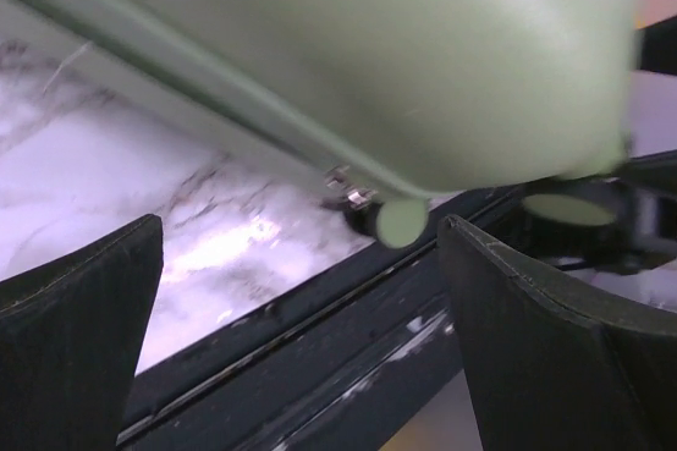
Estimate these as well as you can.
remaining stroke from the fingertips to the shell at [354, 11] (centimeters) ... 5
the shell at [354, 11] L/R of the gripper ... right
